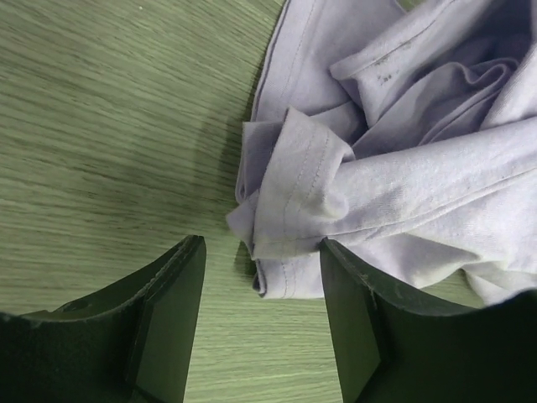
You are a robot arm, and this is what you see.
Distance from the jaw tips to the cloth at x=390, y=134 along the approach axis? Approx. 6.1 centimeters.
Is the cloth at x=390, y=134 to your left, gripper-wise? No.
